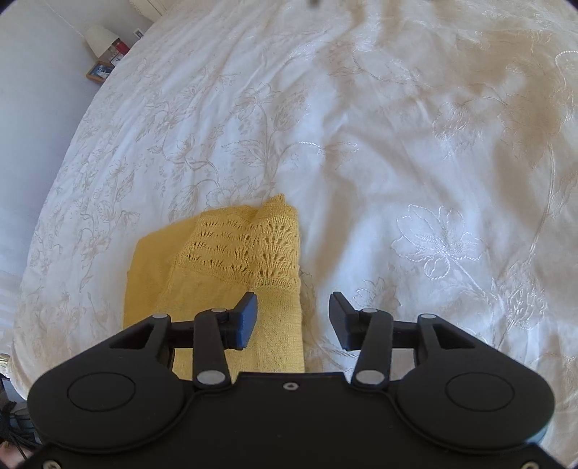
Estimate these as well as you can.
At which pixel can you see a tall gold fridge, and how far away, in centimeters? I can't find the tall gold fridge in this picture.
